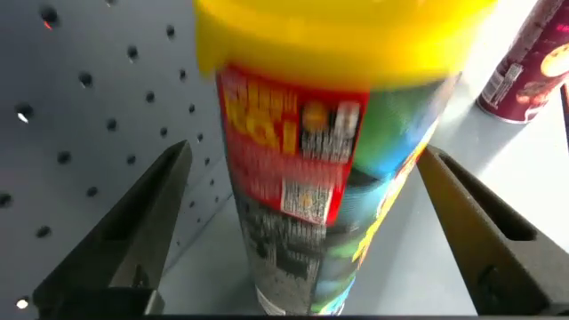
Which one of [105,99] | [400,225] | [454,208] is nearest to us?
[454,208]

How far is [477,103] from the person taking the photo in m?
0.361

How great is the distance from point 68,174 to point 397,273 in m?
0.218

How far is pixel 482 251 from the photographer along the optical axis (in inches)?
3.25

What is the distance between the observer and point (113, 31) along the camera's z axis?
12.7cm

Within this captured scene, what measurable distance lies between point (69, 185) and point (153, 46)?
0.256 feet

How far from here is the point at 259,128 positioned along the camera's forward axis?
2.56 inches

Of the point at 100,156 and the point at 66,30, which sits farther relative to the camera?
the point at 100,156

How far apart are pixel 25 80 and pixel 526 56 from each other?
0.397 metres

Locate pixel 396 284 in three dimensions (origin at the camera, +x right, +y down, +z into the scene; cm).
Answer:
(8.3, 8.6, 21.3)

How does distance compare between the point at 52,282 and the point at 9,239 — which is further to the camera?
the point at 9,239

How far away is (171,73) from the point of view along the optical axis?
161 mm

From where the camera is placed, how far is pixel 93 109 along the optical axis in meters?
0.129

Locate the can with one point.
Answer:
(310, 169)

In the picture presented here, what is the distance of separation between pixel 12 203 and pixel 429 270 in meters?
0.251

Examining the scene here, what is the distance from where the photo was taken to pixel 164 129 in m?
0.172

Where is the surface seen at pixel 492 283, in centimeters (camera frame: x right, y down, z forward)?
(5.7, 3.2, 7.9)

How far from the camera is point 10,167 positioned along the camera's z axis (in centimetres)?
10.8
